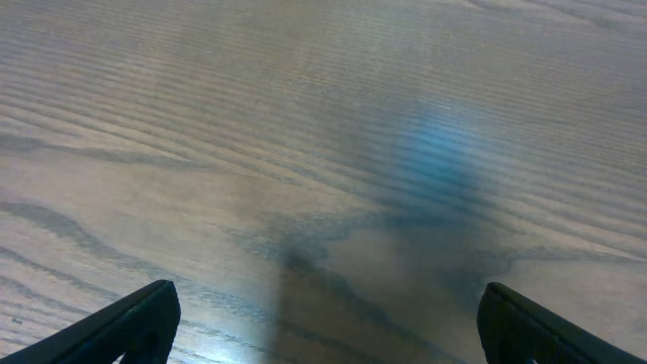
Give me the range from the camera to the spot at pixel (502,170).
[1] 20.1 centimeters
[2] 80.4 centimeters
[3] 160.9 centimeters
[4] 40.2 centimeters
[1] 20.1 centimeters
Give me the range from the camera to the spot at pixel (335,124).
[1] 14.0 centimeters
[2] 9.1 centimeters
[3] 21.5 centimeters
[3] 21.5 centimeters
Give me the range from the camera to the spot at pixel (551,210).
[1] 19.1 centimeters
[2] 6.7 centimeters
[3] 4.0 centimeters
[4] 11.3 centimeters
[1] 19.1 centimeters
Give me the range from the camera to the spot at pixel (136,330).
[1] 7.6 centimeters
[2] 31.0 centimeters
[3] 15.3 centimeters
[1] 7.6 centimeters
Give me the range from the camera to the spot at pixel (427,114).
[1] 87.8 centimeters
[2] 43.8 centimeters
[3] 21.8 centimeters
[3] 21.8 centimeters
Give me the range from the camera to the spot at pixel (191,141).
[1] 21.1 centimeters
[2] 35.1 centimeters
[1] 21.1 centimeters
